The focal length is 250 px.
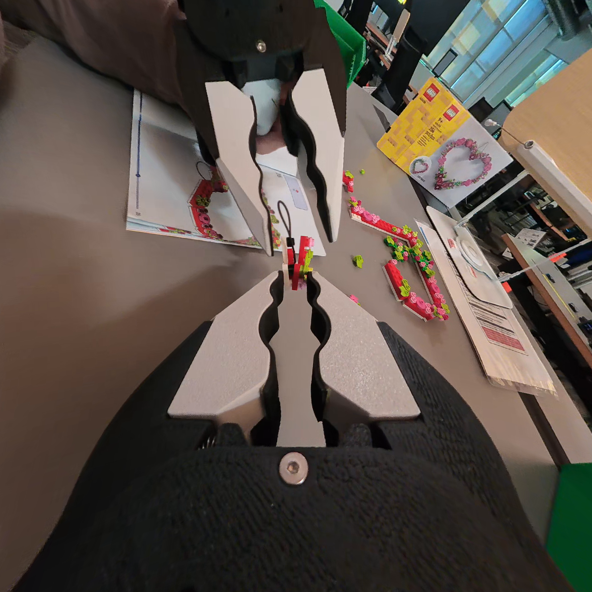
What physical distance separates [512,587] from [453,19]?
23.699 feet

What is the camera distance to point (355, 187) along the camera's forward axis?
38.9 centimetres

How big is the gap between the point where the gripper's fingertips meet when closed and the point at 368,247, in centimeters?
19.5

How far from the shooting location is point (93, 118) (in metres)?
0.196

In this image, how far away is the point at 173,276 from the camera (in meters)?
0.167

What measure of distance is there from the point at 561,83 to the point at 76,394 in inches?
26.93

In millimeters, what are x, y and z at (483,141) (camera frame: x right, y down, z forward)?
(374, -309, 497)

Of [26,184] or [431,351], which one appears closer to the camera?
[26,184]

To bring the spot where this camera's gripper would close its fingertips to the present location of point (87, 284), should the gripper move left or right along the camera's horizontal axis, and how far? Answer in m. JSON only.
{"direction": "left", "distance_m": 0.116}

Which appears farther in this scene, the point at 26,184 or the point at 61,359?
the point at 26,184

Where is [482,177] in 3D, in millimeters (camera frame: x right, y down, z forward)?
(409, -260, 546)

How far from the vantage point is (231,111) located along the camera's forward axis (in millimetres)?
143

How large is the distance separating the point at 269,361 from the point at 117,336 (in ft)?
0.341

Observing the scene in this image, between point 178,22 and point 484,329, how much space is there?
463mm

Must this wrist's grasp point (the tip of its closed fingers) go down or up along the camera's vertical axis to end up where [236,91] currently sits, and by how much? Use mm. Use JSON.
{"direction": "up", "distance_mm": 104}

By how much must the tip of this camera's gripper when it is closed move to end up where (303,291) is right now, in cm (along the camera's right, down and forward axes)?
(0.7, 0.9, 6.9)

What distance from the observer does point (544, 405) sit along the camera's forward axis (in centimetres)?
35.5

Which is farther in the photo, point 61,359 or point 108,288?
point 108,288

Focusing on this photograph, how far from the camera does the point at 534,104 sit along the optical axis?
1.308 feet

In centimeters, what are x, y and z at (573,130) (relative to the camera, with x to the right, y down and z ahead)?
(41.7, -24.9, 37.3)

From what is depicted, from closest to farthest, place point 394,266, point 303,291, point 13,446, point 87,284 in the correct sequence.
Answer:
point 13,446 < point 87,284 < point 303,291 < point 394,266

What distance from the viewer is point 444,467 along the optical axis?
0.054m

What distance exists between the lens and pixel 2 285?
120 millimetres

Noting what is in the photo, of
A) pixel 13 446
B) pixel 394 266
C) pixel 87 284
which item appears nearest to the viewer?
pixel 13 446

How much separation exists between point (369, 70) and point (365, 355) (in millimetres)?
4128

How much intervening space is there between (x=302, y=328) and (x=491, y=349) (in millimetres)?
311

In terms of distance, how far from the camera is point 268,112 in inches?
7.14
